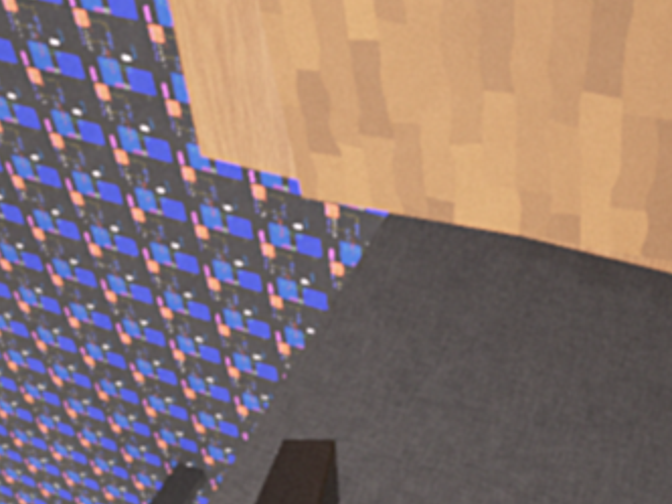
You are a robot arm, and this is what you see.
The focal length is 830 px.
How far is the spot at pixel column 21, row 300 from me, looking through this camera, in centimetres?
268.8 centimetres.
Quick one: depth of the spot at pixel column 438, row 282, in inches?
33.3 inches or so.
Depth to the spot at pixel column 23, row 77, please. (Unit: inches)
Approximately 78.0 inches.
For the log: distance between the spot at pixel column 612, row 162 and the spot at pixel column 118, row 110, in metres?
It's about 1.664 metres.
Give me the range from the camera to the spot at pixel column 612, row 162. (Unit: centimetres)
Looks like 39.3 centimetres.
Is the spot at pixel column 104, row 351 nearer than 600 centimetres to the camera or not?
yes
